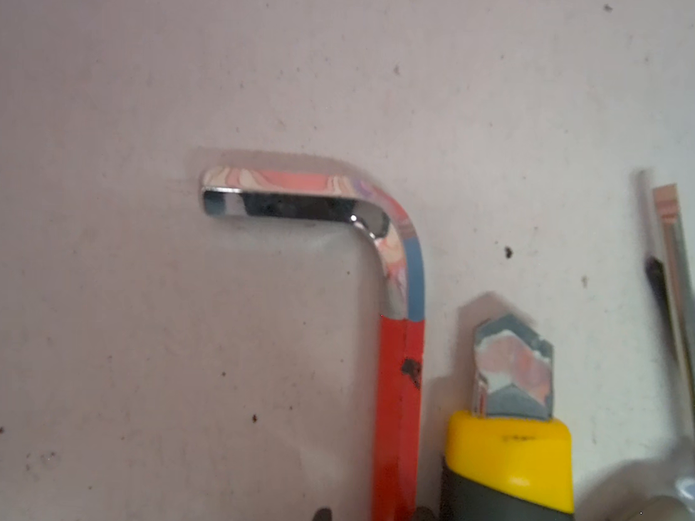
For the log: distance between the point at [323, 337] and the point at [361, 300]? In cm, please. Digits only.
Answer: 1.3
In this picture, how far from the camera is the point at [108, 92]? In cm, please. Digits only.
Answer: 10.2
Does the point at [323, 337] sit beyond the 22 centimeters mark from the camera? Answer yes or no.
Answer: no
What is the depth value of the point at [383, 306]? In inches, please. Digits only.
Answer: 3.9
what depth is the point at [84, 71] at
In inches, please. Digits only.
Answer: 4.0
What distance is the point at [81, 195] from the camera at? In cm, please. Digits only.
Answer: 10.1
